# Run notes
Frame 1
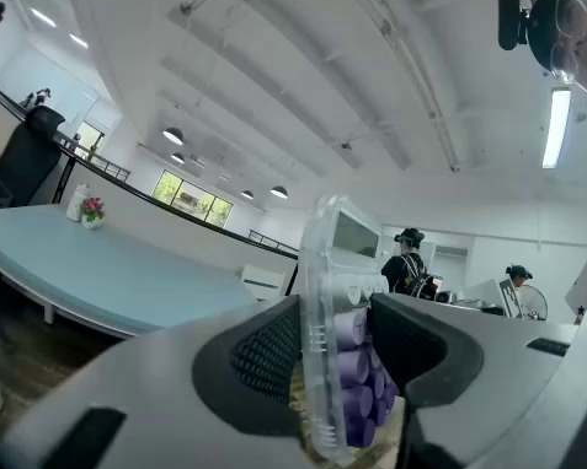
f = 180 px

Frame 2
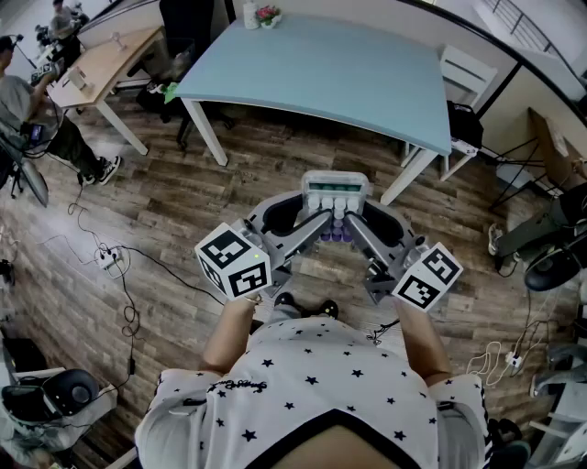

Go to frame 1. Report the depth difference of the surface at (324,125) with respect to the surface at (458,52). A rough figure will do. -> Depth difference is 9 feet.
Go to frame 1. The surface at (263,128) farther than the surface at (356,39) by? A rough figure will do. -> Estimated 10 feet.
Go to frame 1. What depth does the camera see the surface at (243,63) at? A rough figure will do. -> I'd estimate 9 feet.
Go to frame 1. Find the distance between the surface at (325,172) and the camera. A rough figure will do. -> It's about 19 feet away.
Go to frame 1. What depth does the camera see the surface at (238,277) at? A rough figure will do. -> Somewhere near 4 feet.
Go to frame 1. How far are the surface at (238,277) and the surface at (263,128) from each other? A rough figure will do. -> About 15 feet, straight-line.
